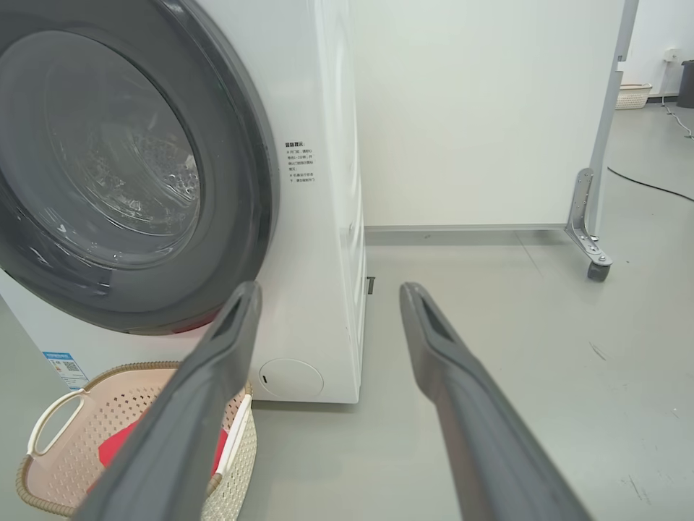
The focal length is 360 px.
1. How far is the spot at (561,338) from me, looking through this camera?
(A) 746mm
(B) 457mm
A
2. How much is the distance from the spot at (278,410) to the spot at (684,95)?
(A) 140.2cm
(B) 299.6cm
B
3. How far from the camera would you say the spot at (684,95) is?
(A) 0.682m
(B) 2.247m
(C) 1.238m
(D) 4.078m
B
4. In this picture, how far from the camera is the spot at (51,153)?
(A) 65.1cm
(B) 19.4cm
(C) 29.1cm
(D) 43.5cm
D
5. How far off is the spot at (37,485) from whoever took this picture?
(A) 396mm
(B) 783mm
A
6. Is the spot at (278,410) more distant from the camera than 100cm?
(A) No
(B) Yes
A
